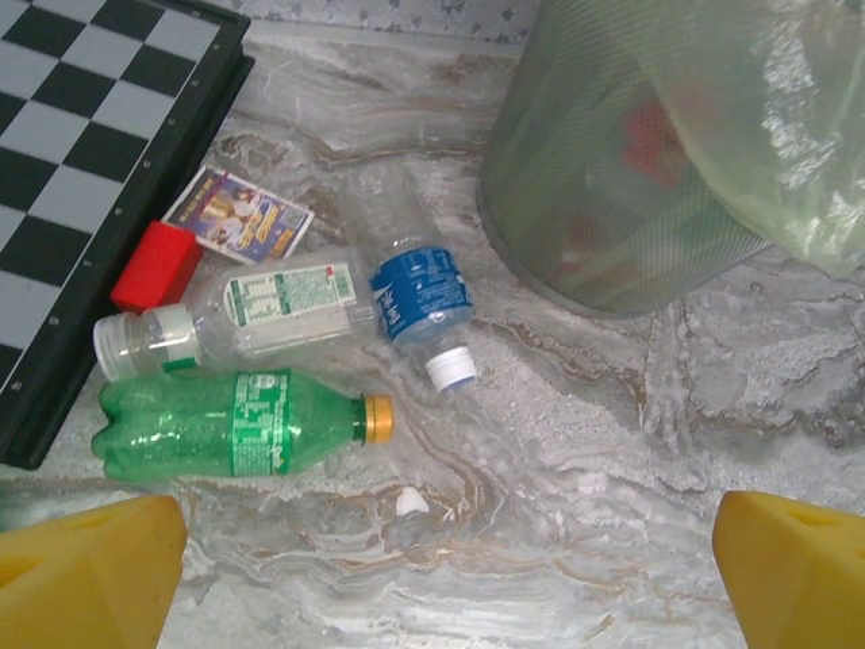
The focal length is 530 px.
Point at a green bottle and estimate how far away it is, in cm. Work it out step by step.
Pixel: (241, 422)
Endpoints: (103, 429), (392, 417)
Size in the image = √((392 − 103)² + (429 − 417)²) = 289 px
Actual size ≈ 15.4 cm
Depth = focal length × actual size / size in the image = 530 × 15.4 / 289 = 28.2 cm
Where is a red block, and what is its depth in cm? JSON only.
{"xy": [154, 280], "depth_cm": 33.4}
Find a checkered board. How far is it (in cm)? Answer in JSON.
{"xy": [118, 88], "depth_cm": 36.8}
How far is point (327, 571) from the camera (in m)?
0.321
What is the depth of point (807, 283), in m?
0.508
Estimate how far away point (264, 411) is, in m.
0.288
